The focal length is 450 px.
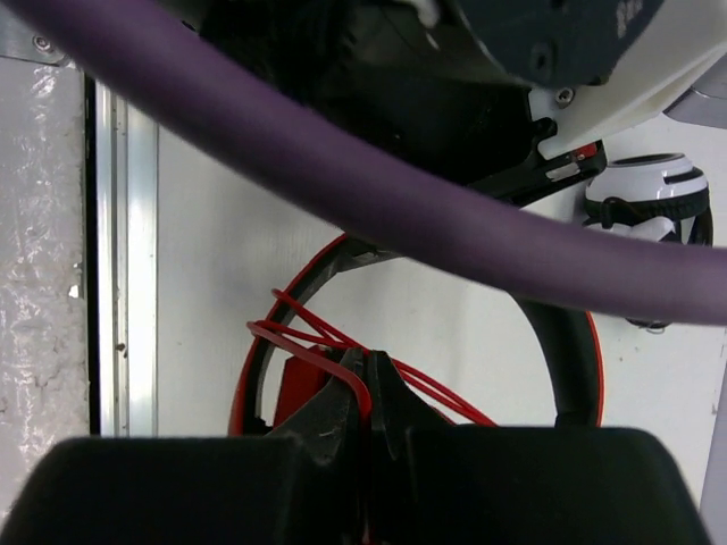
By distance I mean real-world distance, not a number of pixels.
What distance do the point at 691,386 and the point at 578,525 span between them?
69.1 cm

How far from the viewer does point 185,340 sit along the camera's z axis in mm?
331

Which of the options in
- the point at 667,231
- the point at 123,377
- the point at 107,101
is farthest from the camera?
the point at 667,231

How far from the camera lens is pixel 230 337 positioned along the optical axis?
343mm

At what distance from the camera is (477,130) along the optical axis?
14.1 cm

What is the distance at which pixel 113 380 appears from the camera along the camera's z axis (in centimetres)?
31.6

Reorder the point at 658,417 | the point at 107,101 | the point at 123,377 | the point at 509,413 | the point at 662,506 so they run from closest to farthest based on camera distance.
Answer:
the point at 662,506 → the point at 107,101 → the point at 123,377 → the point at 509,413 → the point at 658,417

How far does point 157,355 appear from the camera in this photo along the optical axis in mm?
325

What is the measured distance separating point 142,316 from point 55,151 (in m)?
0.120

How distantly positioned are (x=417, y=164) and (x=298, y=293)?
0.328 ft

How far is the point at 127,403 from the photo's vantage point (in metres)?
0.322

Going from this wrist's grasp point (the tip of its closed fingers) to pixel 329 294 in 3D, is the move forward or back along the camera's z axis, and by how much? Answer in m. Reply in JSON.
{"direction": "forward", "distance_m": 0.219}

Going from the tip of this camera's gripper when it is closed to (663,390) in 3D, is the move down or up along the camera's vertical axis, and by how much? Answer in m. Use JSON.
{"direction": "down", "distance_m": 0.120}

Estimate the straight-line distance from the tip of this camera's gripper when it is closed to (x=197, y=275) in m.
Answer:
0.219

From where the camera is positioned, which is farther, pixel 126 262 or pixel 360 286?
pixel 360 286

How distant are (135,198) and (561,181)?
0.900 feet

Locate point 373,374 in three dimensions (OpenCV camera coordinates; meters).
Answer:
(0.001, 0.024, 0.109)

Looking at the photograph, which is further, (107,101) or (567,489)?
(107,101)

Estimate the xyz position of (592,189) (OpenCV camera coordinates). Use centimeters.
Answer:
(21.1, -8.2, 41.8)

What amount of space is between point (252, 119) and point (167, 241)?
0.298 metres

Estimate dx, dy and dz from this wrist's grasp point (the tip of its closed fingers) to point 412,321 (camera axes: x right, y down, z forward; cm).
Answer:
(4.1, 1.8, 25.3)

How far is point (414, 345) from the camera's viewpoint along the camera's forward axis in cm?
40.6

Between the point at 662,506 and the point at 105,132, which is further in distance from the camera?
the point at 105,132

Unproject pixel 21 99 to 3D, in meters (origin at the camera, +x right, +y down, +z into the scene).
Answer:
(-0.211, -0.107, 0.267)

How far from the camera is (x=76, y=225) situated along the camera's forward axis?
0.290m

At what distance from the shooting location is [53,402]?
300 mm

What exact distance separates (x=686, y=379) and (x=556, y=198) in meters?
0.334
